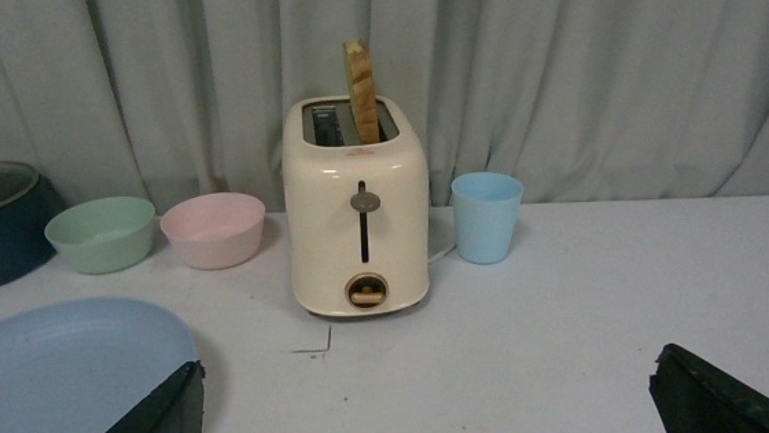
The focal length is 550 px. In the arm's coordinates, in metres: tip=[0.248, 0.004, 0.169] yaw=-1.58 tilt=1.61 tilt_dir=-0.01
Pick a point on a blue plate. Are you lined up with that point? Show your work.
Blue plate: pixel (46, 402)
Where the gripper would land, going straight down: below the image
Error right in the image ~ -0.273 m
Error up in the image ~ 0.249 m
Image right, in the arm's axes = (cos(yaw), sin(yaw)) = (cos(-1.58), sin(-1.58)) = (-0.009, -1.000)
Image up, in the arm's axes = (-sin(yaw), cos(yaw)) = (1.000, -0.009)
Move = error right * image right + error up * image up = -0.273 * (-0.009, -1.000) + 0.249 * (1.000, -0.009) = (0.251, 0.271) m
Goal = tip + move = (0.248, 0.004) + (0.251, 0.271) = (0.499, 0.275) m
Length of the move = sqrt(0.251**2 + 0.271**2) = 0.369 m
Lined up (within 0.02 m)? 0.369 >= 0.02, so no
